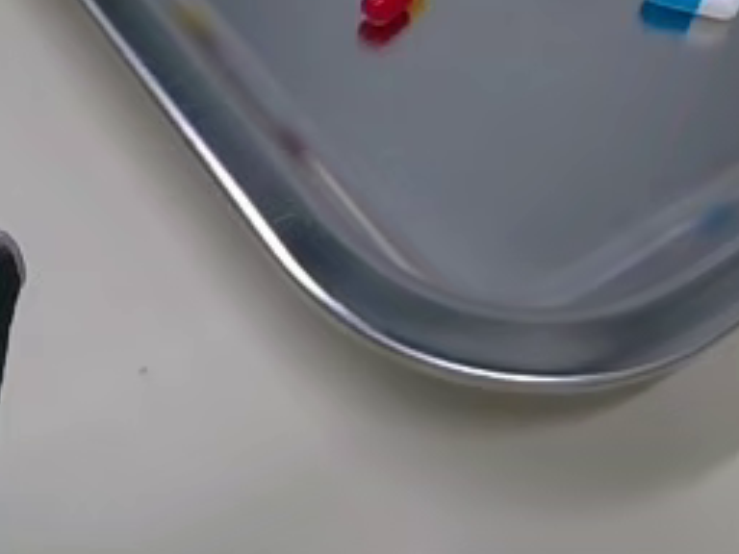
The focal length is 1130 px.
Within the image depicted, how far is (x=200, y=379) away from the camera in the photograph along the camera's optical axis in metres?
0.182

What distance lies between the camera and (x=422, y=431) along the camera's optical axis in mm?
179

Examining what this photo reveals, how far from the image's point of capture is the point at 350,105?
218 mm

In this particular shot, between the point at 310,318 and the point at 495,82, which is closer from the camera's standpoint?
the point at 310,318

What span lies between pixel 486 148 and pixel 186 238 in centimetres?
6.1

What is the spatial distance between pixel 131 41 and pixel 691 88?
0.114 metres

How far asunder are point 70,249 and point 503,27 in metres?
0.102

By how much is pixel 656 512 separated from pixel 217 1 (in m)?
0.131

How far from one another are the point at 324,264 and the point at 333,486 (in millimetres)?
34

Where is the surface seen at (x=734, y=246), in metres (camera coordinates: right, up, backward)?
(0.057, 0.005, -0.177)

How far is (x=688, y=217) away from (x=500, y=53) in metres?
0.052

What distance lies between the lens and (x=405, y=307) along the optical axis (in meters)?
0.167

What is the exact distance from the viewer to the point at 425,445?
6.99 inches

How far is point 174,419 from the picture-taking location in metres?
0.177

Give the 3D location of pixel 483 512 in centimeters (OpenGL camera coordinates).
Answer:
(1.7, -3.5, -17.2)

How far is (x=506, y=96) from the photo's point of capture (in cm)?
22.4

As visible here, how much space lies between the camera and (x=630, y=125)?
22.3 centimetres

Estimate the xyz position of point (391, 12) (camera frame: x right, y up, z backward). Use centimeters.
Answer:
(0.4, 5.4, -22.6)

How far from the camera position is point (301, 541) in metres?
0.168
